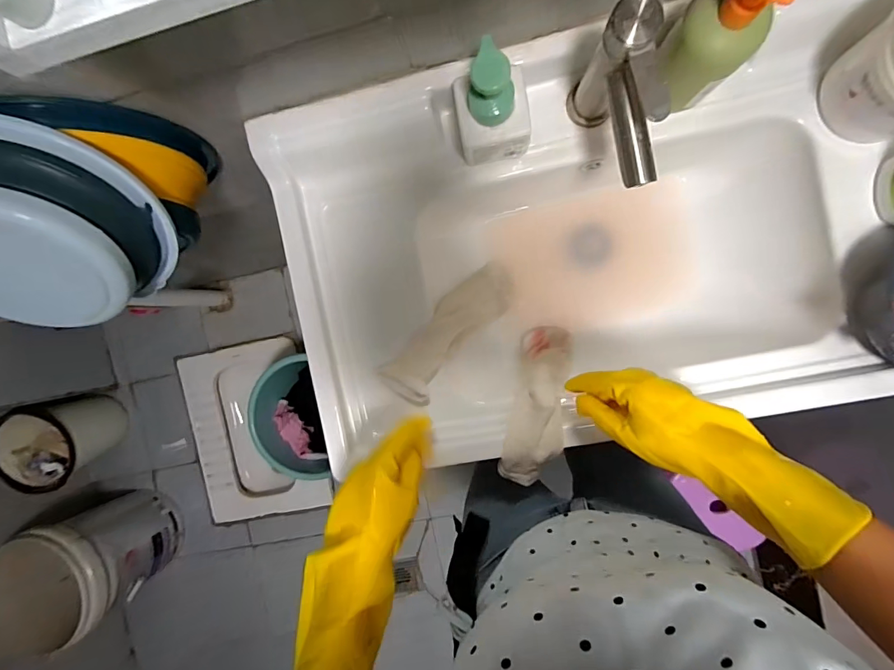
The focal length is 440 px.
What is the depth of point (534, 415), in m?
0.548
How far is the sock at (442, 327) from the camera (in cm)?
59.7
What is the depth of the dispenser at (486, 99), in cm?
45.8
